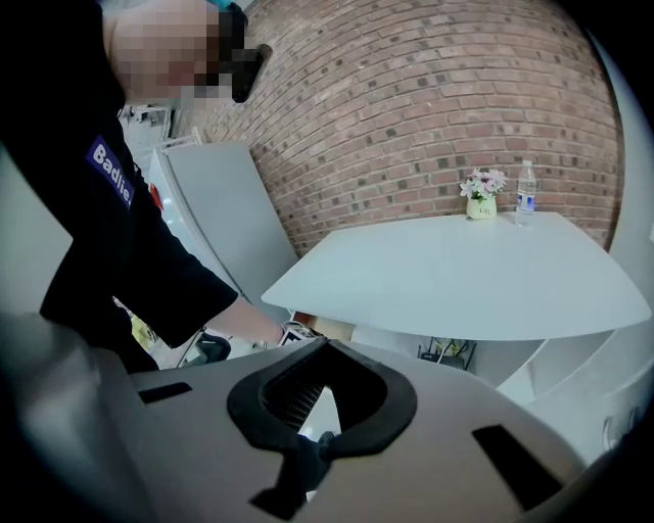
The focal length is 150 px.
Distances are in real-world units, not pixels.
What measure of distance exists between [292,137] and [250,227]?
54.9 cm

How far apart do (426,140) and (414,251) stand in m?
0.469

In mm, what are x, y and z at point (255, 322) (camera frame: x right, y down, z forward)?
(-168, 138, 324)

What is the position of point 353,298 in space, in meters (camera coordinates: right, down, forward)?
(0.061, 0.095, 0.391)

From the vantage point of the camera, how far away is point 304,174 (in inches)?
31.20

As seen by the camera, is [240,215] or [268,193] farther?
[268,193]

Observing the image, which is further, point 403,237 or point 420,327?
point 403,237

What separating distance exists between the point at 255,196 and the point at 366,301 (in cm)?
87.8

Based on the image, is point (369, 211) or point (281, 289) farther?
point (369, 211)

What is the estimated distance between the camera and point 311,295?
1.523 ft

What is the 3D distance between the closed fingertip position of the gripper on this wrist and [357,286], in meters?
0.331

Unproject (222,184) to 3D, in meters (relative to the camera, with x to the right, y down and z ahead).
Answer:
(-0.553, -0.403, 0.662)

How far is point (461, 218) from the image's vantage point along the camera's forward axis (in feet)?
1.703

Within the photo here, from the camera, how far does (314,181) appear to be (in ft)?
2.604

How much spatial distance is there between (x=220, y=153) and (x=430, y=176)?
3.412ft

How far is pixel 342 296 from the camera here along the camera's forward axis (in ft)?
1.348

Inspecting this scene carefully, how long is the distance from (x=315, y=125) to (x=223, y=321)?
0.869 metres

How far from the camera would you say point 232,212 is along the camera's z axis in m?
0.723

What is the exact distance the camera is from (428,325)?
25.1 centimetres

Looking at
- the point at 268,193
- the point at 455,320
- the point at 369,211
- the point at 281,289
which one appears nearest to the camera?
the point at 455,320

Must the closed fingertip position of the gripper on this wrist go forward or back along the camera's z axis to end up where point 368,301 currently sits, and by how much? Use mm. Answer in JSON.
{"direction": "forward", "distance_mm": 255}

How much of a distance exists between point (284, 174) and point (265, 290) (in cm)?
71.3

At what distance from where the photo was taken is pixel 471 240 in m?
0.388

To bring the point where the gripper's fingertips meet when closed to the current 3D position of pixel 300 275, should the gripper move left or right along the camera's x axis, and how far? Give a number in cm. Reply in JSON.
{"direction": "left", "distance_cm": 10.3}

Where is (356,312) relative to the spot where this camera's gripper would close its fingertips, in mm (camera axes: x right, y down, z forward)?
(69, 63, 242)

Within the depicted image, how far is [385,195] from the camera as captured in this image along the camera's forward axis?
26.70 inches

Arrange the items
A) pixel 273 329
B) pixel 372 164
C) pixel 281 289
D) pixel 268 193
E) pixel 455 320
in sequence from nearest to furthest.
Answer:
pixel 455 320, pixel 273 329, pixel 281 289, pixel 372 164, pixel 268 193
